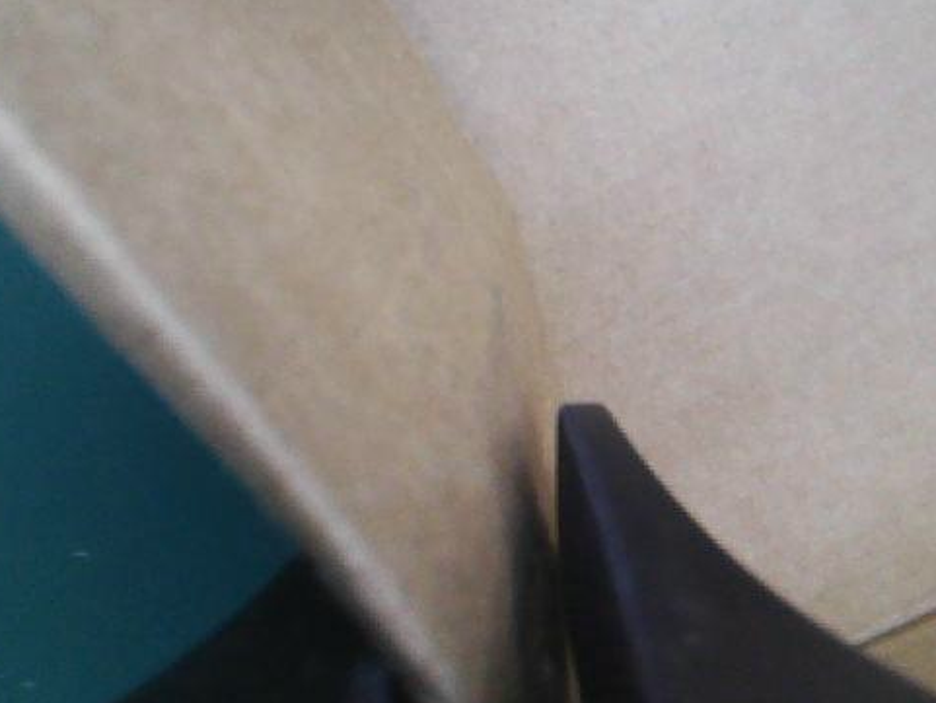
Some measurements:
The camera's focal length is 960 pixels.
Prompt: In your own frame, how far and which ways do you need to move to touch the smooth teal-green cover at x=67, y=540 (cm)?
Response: That's 7.5 centimeters left, 3.9 centimeters down and 3.7 centimeters forward.

